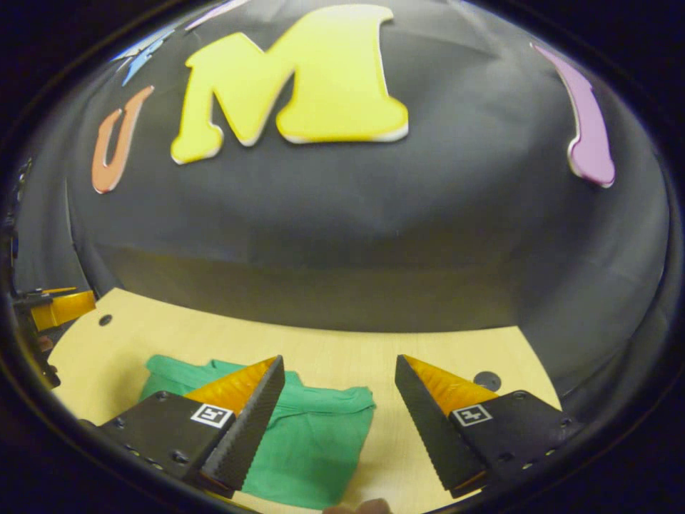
[request] Does the surface at (272, 322) or the surface at (270, 171) sit farther from the camera?
[reply] The surface at (272, 322)
[request] Does the surface at (193, 204) or the surface at (205, 314) sit farther from the camera?
[reply] The surface at (205, 314)
[request] Does the surface at (232, 319) or the surface at (190, 189) sit farther from the camera?
[reply] The surface at (232, 319)
[request] How long would a straight line from the surface at (190, 189) to the surface at (205, 314) be?
[reply] About 30.6 cm
[request] What's the depth of the surface at (222, 320) in this frame?
[reply] About 40.8 cm
